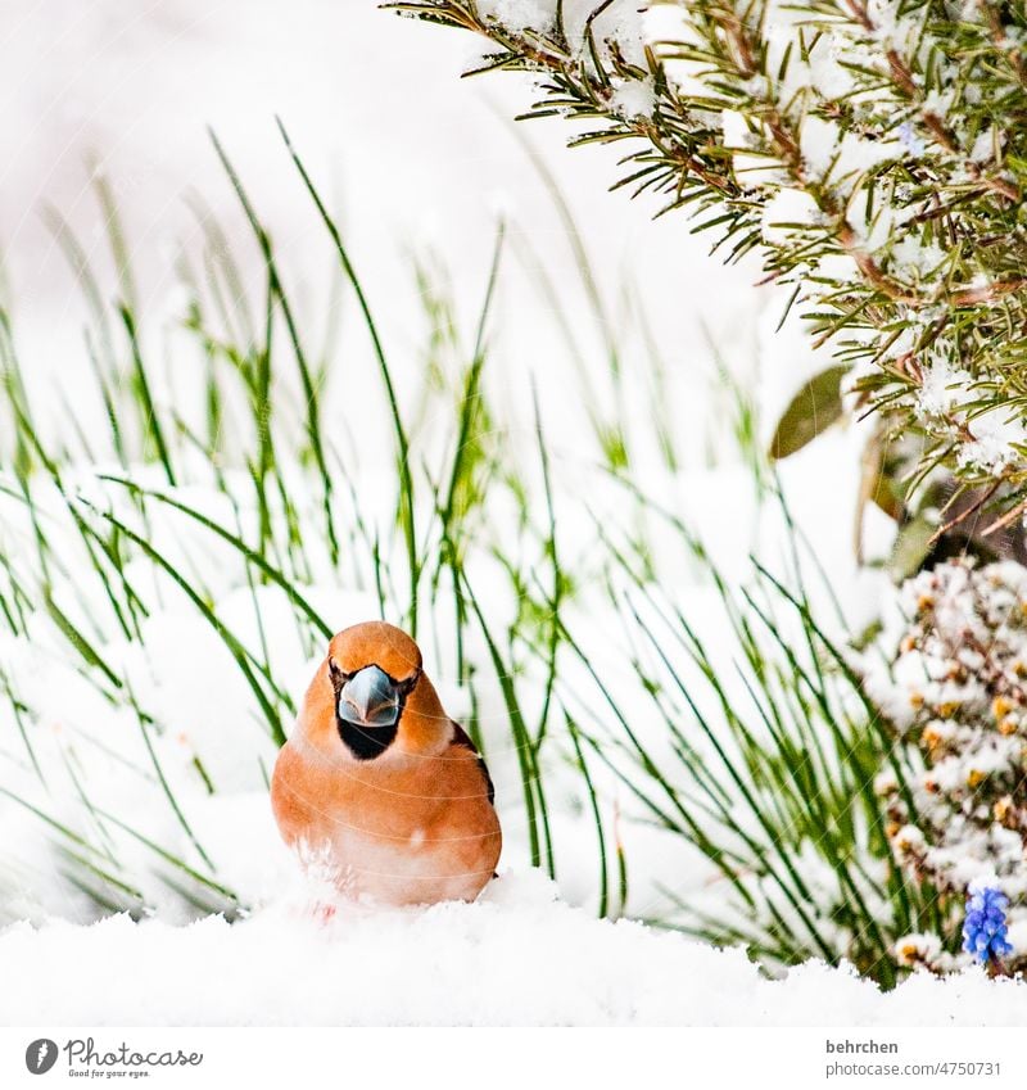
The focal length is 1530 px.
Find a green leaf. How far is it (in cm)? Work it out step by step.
Pixel: (809, 412)
Endpoints: (774, 457), (845, 367)
Size in pixels = sqrt((845 - 774)^2 + (457 - 367)^2) = 115 px
Real size: about 4.2 cm
Depth = focal length * real size / size in pixels = 1530 * 4.2 / 115 = 55.9 cm
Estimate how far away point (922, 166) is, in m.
0.456
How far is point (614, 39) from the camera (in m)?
0.483
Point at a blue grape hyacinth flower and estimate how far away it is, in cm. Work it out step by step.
Pixel: (986, 925)
Endpoints: (985, 886), (986, 963)
Size in pixels = sqrt((986 - 985)^2 + (963 - 886)^2) = 77 px
Real size: about 2.8 cm
Depth = focal length * real size / size in pixels = 1530 * 2.8 / 77 = 55.6 cm
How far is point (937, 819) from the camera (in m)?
0.562
